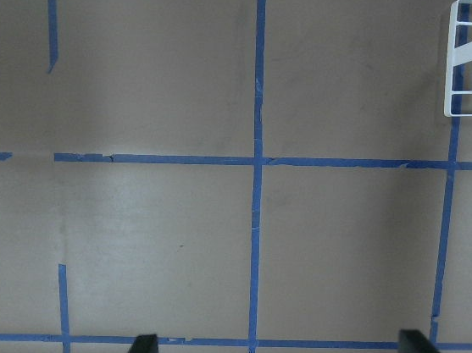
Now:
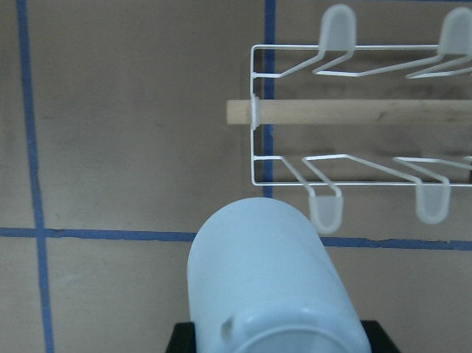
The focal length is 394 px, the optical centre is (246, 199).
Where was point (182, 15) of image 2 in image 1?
out of view
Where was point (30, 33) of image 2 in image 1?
out of view
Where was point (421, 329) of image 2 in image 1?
out of view
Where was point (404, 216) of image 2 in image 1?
out of view
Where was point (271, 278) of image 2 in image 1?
out of view
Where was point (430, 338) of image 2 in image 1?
out of view
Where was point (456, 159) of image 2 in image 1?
out of view
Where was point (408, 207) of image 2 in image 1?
out of view
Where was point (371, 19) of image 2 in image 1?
out of view
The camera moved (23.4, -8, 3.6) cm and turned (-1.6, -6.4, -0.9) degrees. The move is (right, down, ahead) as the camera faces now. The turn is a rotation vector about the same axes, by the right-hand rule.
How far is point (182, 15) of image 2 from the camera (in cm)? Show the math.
In image 1: out of view, so can't triangulate
Estimated depth ~ 39.3 cm
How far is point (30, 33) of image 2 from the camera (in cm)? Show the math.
In image 1: out of view, so can't triangulate
Estimated depth ~ 41.0 cm
